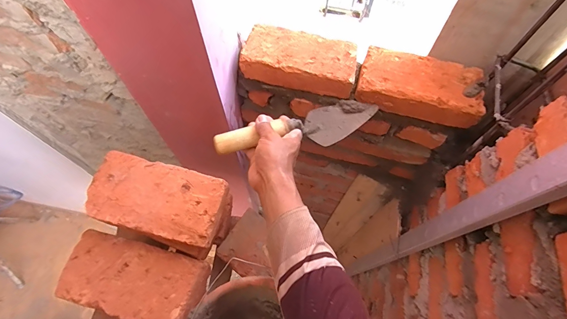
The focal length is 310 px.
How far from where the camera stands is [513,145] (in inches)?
14.77

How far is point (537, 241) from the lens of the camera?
1.013ft

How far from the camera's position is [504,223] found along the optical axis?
0.365 m

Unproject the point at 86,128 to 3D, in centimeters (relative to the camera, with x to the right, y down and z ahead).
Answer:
(-53.7, -8.6, 83.3)

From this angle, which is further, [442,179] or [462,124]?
[442,179]

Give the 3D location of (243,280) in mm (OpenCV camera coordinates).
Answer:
(-57, 172, 435)

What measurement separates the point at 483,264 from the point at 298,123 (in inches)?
12.63

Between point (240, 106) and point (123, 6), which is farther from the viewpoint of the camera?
point (240, 106)

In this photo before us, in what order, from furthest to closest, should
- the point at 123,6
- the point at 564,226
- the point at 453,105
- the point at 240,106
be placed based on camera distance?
the point at 240,106 > the point at 453,105 > the point at 123,6 > the point at 564,226

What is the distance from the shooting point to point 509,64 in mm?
513

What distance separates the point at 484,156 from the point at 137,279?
529mm

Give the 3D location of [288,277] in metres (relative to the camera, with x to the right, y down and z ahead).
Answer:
(0.005, 0.132, 0.344)

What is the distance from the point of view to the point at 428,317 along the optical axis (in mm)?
527

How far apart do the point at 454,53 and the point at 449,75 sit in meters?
0.039

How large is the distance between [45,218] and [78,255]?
237.2cm

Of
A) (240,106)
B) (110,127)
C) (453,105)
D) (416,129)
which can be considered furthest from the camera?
(110,127)

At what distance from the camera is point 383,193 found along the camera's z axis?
0.810m

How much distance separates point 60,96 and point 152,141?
220mm

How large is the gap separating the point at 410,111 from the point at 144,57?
43.0cm

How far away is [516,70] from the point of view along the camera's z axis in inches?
20.29

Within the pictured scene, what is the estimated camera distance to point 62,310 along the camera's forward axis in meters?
2.012

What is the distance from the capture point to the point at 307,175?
87.2 cm

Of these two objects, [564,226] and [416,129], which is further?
[416,129]
